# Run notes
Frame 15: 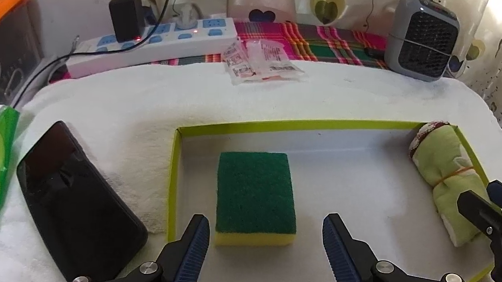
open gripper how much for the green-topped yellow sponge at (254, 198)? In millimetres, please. About 45 millimetres.
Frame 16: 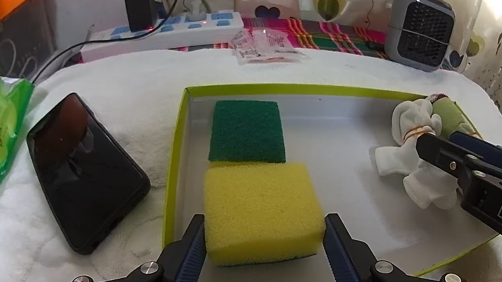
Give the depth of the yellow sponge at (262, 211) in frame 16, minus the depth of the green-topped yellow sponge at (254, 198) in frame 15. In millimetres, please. -26 millimetres.
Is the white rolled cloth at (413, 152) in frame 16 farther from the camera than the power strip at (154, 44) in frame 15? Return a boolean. False
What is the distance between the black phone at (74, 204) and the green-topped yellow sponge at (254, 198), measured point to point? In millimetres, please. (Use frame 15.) About 136 millimetres.
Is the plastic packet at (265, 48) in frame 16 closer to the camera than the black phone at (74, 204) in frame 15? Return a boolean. False
